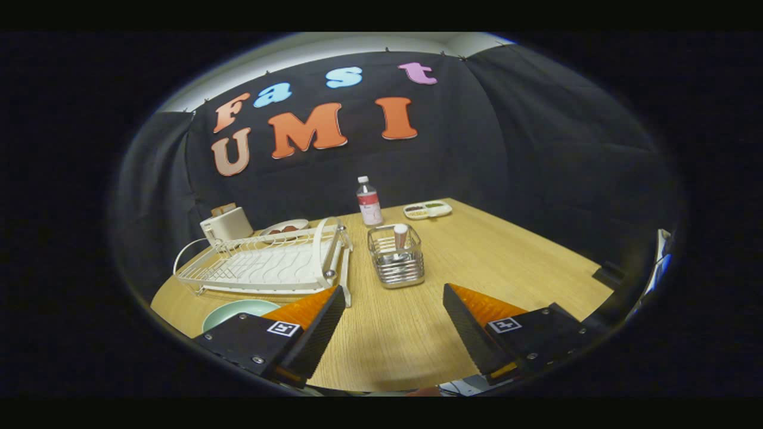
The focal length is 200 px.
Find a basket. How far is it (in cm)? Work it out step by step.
Pixel: (396, 256)
Edges: (371, 258), (421, 252)
Size in the image = sqrt((421 - 371)**2 + (258 - 252)**2) = 50 px
Actual size ~ 7.6 cm
Depth = focal length * actual size / size in the image = 200 * 7.6 / 50 = 30.4 cm
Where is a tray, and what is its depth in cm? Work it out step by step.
Pixel: (427, 209)
Edges: (403, 213), (451, 207)
Size in the image = sqrt((451 - 403)**2 + (213 - 207)**2) = 48 px
Actual size ~ 16.5 cm
Depth = focal length * actual size / size in the image = 200 * 16.5 / 48 = 68.8 cm
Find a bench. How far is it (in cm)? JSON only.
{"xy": [507, 262], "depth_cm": 29.2}
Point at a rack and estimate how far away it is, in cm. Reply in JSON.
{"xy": [262, 264], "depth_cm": 42.3}
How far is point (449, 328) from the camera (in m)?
0.191
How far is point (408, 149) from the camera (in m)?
0.770
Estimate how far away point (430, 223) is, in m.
0.578
